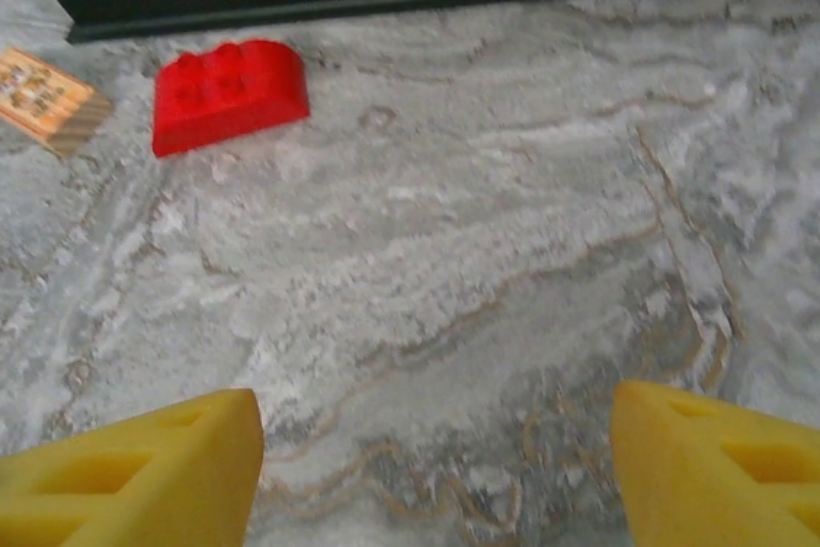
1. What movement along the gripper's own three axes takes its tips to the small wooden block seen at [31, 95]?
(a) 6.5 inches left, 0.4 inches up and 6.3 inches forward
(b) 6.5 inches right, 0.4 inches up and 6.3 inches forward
(a) 6.5 inches left, 0.4 inches up and 6.3 inches forward
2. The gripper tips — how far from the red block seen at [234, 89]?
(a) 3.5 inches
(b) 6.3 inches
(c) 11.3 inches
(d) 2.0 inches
(b) 6.3 inches
